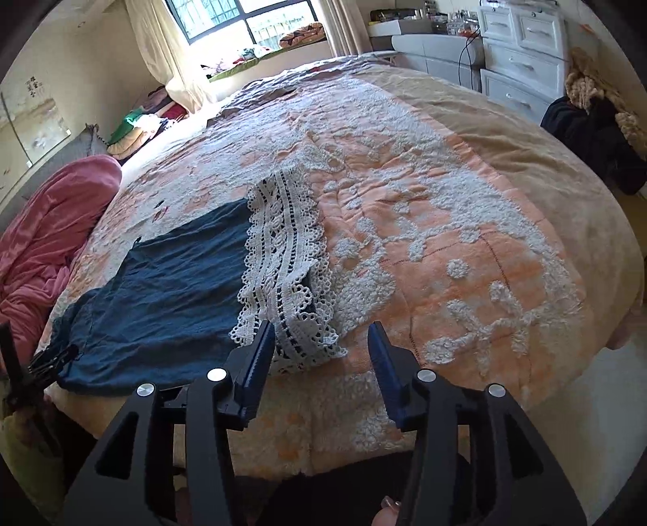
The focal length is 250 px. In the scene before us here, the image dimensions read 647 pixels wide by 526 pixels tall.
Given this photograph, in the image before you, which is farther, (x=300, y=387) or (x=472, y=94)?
(x=472, y=94)

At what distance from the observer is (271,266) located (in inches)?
7.34

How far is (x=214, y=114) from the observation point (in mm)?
1011

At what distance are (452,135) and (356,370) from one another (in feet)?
0.986

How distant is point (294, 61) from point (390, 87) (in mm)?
2495

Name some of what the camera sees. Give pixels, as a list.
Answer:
- lace hem [283,259]

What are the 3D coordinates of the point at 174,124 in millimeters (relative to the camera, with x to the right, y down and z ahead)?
(-1374, -1322, 1729)

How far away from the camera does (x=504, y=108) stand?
0.276 meters

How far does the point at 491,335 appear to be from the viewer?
0.123m

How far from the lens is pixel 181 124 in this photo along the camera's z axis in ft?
4.538

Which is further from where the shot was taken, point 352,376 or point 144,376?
point 144,376

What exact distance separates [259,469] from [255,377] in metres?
0.114

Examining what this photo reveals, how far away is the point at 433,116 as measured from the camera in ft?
0.984

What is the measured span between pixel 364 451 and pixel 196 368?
5.18 inches

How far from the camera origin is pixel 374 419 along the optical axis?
123 millimetres

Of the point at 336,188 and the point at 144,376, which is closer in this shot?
the point at 144,376

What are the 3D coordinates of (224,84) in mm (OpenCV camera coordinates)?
(-1106, -2066, 2111)

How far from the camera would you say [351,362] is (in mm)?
140
